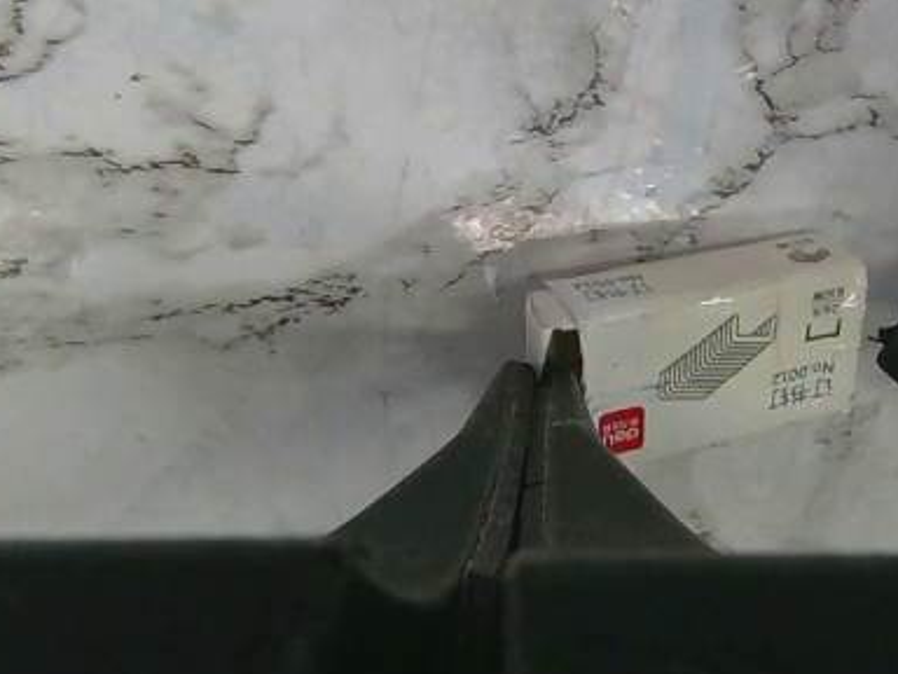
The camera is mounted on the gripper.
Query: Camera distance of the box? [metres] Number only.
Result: 0.152
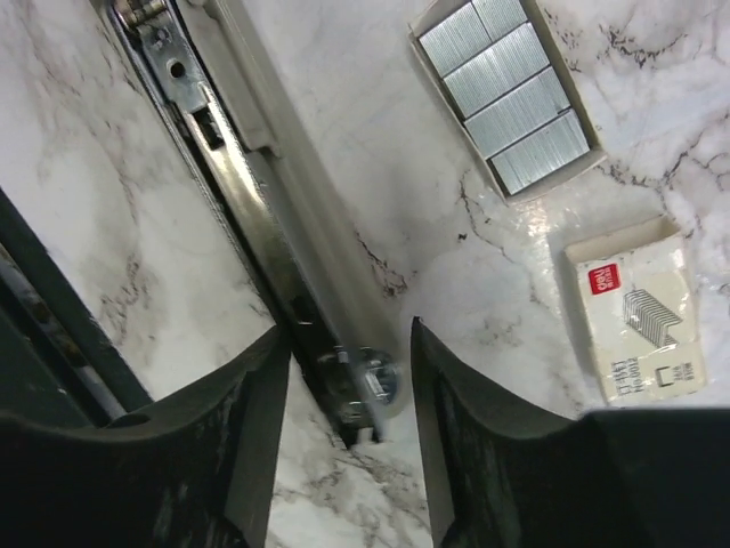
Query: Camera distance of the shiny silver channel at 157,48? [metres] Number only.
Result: 0.126
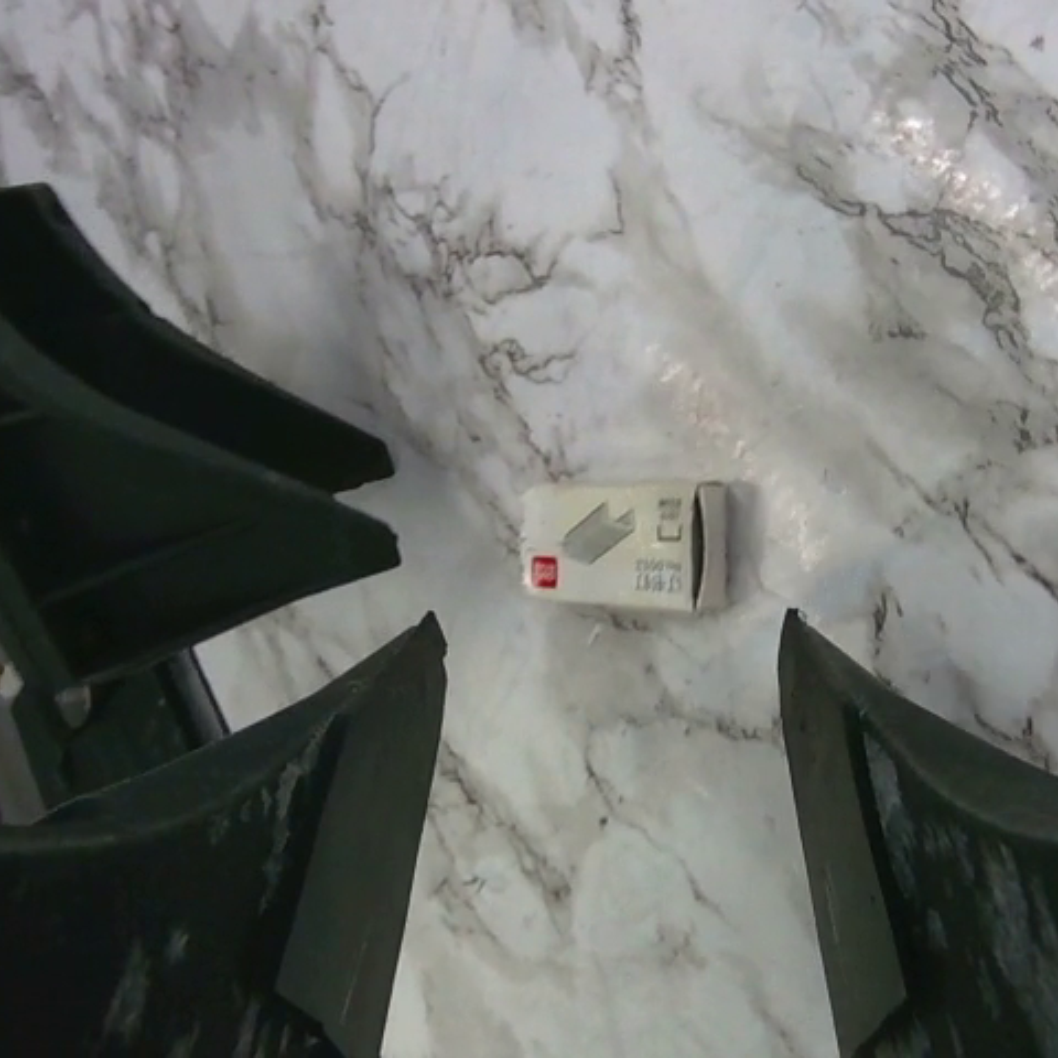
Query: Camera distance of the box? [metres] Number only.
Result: 0.212
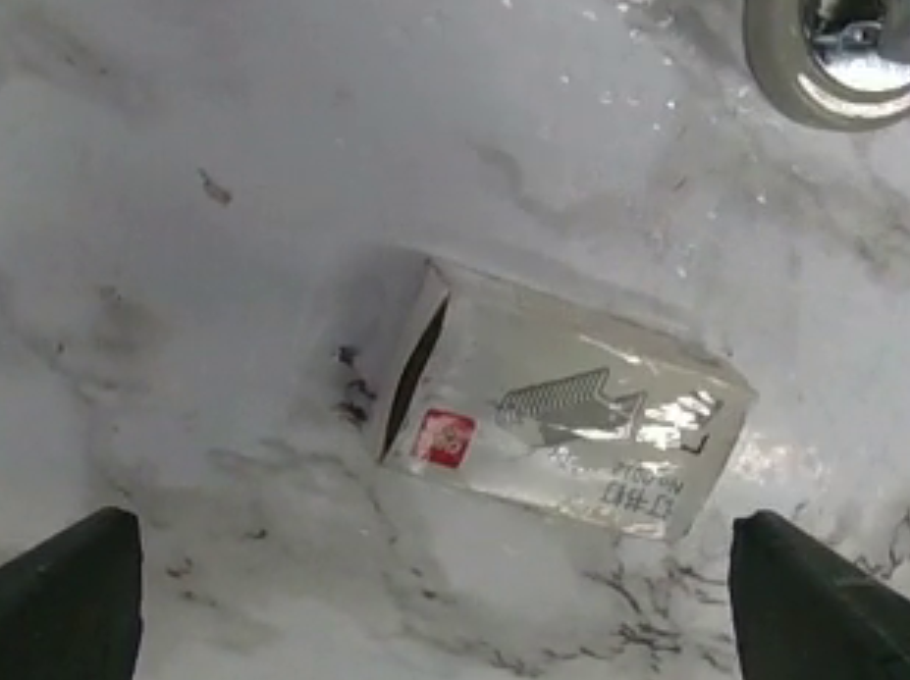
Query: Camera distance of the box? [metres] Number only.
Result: 0.176
